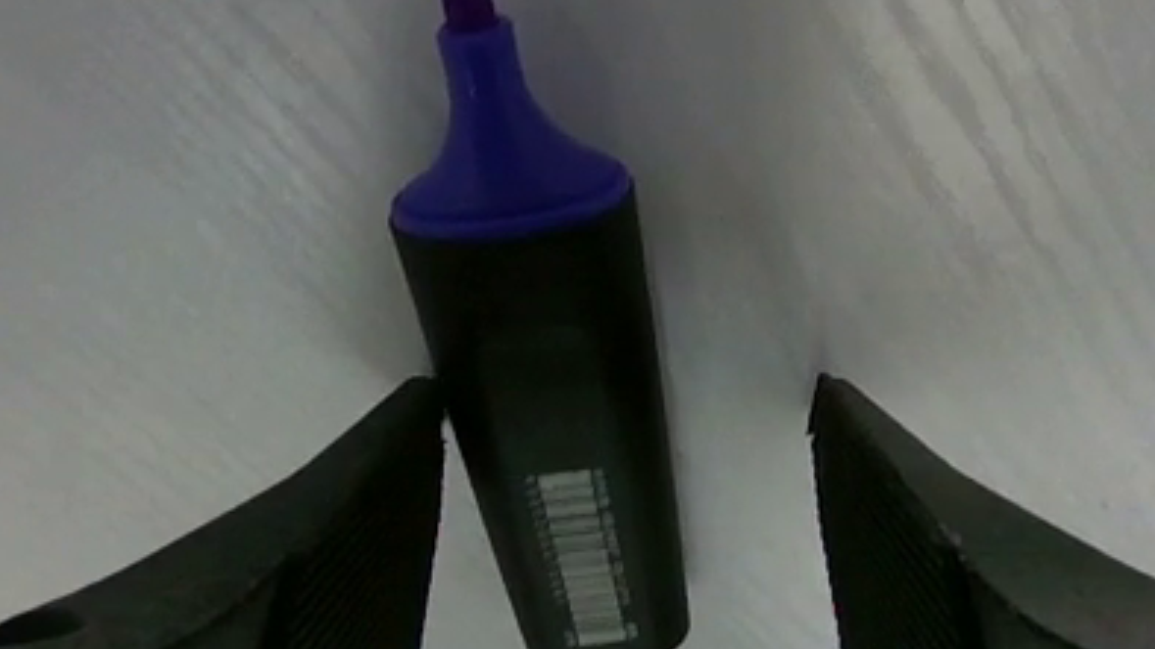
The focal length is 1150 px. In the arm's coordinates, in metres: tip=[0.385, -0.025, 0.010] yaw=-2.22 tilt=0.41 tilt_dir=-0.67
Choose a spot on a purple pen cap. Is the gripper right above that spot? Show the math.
Purple pen cap: pixel (509, 177)
Going straight down, the gripper lands at: (623, 406)
Error right in the image ≈ -0.012 m
Error up in the image ≈ 0.037 m
Image right, in the arm's axes = (cos(yaw), sin(yaw)) = (cos(-2.22), sin(-2.22)) = (-0.605, -0.797)
Image up, in the arm's axes = (-sin(yaw), cos(yaw)) = (0.797, -0.605)
Move = error right × image right + error up × image up = -0.012 × (-0.605, -0.797) + 0.037 × (0.797, -0.605) = (0.037, -0.013) m
Goal = tip + move = (0.385, -0.025) + (0.037, -0.013) = (0.422, -0.038) m
Length of the move = √(0.037² + (-0.013)²) = 0.039 m
Lined up (within 0.02 m)? 0.039 ≥ 0.02, so no
